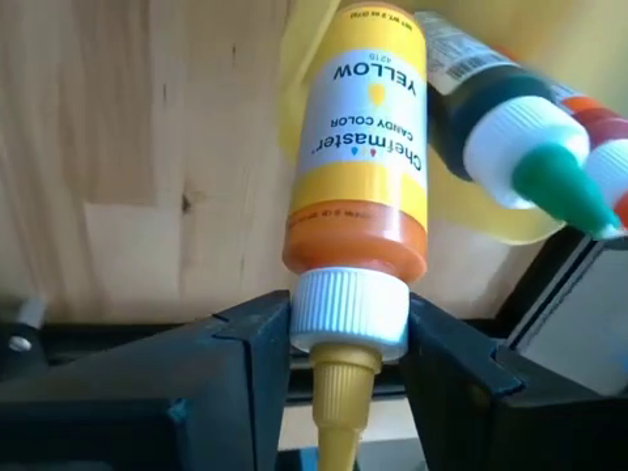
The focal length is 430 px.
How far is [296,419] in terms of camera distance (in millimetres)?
342

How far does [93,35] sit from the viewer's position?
154mm

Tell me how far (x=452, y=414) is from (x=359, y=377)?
2.0cm

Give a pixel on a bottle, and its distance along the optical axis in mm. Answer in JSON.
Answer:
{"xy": [359, 144], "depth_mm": 98}

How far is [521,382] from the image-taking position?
0.204 feet

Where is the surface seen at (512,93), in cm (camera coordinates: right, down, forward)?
(5.2, -3.7, 11.1)

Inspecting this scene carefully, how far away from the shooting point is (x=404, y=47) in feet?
0.375

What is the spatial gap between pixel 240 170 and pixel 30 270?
0.122m

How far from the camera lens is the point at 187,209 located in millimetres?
210

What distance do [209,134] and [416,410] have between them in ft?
0.473

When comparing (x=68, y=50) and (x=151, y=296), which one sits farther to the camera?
(x=151, y=296)

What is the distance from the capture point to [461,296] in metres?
0.298

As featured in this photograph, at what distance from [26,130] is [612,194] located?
0.212 meters

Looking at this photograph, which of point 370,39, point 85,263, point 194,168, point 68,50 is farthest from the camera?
point 85,263

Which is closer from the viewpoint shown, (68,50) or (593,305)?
(68,50)

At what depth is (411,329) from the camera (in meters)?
0.089

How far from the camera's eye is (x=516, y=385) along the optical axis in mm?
61

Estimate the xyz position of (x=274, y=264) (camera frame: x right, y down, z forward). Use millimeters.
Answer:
(-23, 17, 245)
